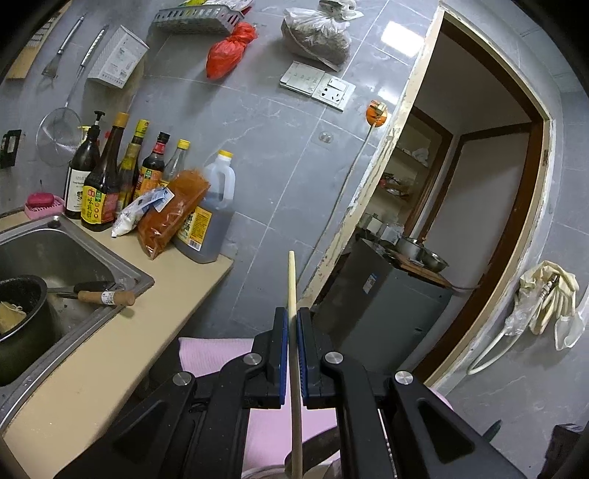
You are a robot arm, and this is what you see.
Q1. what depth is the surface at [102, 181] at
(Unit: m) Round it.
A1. Its depth is about 0.34 m.

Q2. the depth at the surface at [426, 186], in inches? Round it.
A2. The camera is 63 in from the surface at [426, 186].

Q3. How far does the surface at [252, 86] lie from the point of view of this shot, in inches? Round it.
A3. 18 in from the camera.

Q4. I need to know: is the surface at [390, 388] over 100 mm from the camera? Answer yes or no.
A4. no

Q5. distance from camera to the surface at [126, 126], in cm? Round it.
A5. Estimated at 47 cm.

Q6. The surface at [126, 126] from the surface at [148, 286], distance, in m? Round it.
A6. Roughly 0.54 m in a straight line.

